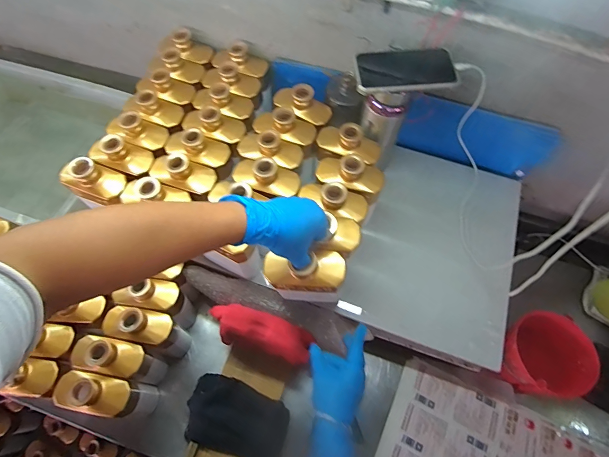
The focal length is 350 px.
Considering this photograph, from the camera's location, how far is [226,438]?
0.610m

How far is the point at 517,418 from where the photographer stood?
0.645m

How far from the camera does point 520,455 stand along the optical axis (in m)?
0.621

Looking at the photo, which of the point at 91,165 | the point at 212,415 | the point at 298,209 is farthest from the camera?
the point at 212,415

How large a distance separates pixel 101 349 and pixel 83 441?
0.671 m

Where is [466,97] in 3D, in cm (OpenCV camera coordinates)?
(28.7, -23.1, 61.6)

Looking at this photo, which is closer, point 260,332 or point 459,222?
point 260,332

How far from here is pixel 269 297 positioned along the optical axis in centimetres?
62.0

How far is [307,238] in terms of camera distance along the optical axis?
0.421m

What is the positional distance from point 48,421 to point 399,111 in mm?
1239

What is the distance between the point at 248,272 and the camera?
626mm

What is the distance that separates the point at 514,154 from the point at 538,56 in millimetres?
226

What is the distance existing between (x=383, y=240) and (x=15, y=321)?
1.922 ft

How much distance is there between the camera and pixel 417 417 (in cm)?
64.4

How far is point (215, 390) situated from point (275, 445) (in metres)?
0.142

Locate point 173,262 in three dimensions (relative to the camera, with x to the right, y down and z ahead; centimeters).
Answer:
(-11.9, 3.1, 31.8)

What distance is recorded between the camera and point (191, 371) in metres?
0.692

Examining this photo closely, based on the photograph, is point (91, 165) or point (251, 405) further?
point (251, 405)

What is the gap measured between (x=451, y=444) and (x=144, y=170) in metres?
0.721

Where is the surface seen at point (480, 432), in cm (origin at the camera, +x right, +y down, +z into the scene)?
(32.1, 37.2, 63.3)

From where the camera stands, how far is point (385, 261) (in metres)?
0.684

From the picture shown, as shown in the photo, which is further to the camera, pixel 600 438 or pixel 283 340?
pixel 600 438

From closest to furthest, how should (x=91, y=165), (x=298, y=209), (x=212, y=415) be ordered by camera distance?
(x=298, y=209) → (x=91, y=165) → (x=212, y=415)
